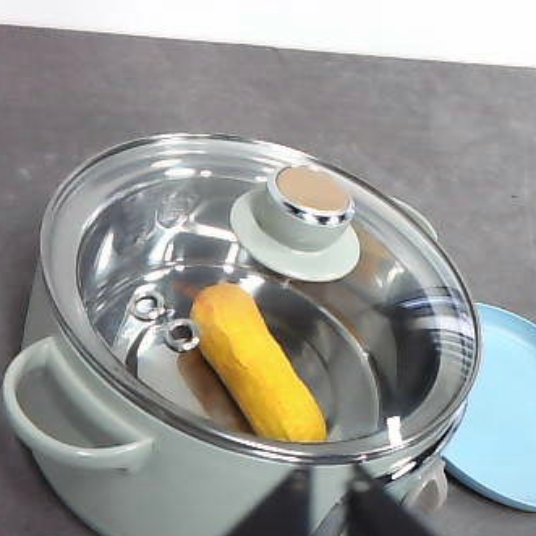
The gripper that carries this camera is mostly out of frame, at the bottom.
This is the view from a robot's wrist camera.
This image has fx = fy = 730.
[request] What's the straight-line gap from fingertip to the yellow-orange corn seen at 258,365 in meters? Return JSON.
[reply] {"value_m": 0.309}
